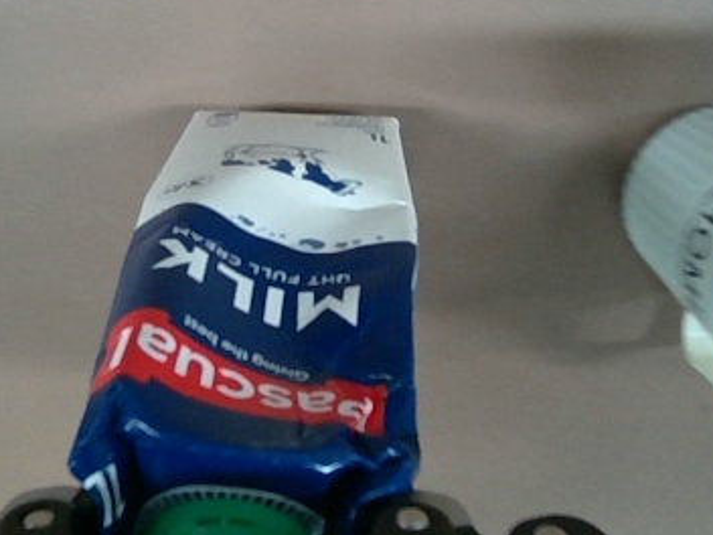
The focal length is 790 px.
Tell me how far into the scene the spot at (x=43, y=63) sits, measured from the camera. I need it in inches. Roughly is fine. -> 12 inches.
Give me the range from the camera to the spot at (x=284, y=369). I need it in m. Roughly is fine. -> 0.14 metres.
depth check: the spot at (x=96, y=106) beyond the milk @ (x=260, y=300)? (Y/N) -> Y.
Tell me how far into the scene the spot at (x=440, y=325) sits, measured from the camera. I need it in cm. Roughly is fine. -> 35 centimetres.
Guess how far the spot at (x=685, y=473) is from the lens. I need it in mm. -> 382 millimetres.
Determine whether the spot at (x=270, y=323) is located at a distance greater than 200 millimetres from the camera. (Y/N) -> N.
